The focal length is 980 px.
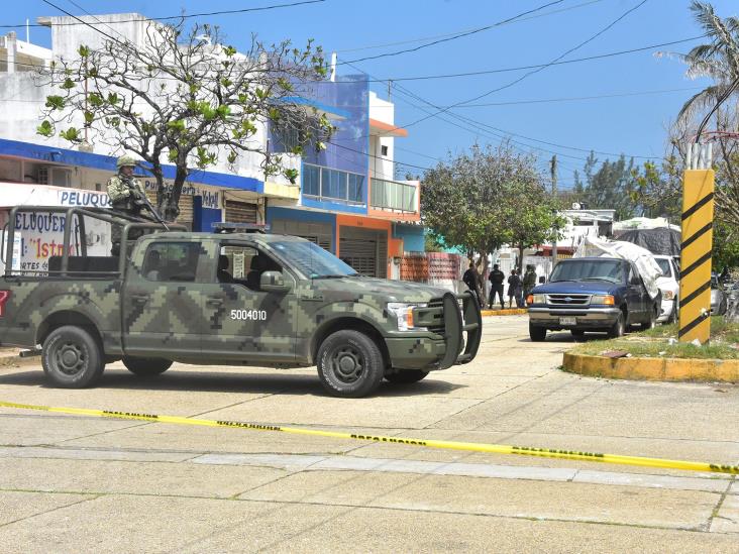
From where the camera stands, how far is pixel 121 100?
18875 mm

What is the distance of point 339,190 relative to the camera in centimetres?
3662

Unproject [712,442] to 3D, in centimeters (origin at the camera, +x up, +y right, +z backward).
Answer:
(-136, 282, -811)

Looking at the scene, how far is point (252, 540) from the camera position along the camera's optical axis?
5.27m

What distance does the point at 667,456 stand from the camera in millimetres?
7527

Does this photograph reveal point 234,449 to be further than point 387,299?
No

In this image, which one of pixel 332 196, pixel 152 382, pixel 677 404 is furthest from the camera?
pixel 332 196

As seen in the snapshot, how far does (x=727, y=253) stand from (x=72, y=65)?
66.4ft

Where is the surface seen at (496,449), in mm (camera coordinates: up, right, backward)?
(-1366, 1002, -7793)

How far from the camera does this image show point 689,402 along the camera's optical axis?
10.4 metres

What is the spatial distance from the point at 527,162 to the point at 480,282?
8.63 m

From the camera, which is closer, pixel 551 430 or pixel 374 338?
pixel 551 430

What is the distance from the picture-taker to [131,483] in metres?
6.70

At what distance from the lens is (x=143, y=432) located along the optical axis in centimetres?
883

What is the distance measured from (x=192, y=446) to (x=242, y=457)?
27.4 inches

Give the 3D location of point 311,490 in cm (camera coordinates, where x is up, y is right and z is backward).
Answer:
(-140, -38, -645)

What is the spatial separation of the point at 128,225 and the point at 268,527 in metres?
7.03

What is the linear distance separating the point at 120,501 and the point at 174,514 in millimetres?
537

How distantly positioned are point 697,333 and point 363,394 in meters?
5.55

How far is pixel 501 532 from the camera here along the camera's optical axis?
5398 millimetres

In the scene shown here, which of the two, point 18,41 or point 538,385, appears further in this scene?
point 18,41

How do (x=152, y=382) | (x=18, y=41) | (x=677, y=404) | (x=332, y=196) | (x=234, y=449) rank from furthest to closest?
1. (x=18, y=41)
2. (x=332, y=196)
3. (x=152, y=382)
4. (x=677, y=404)
5. (x=234, y=449)

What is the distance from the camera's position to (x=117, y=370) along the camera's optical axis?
45.7 feet
